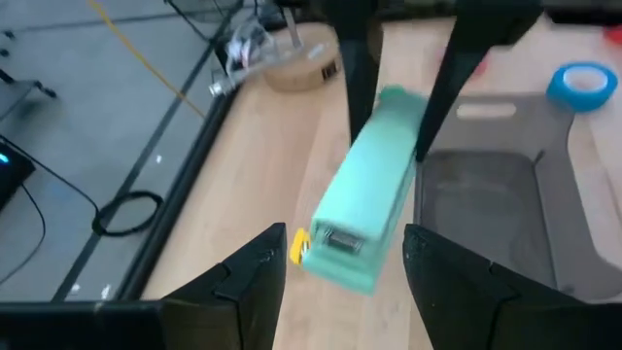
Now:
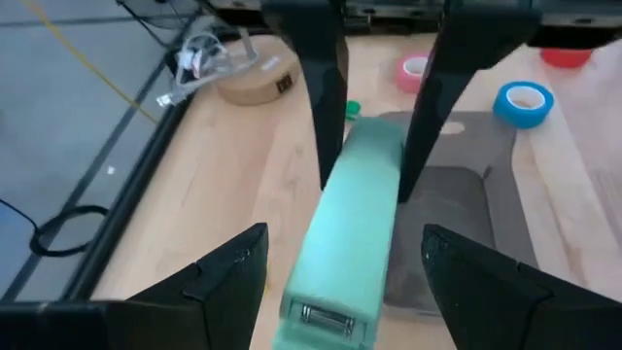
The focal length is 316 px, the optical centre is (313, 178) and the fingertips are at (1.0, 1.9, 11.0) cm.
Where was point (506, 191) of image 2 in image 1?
[560, 174]
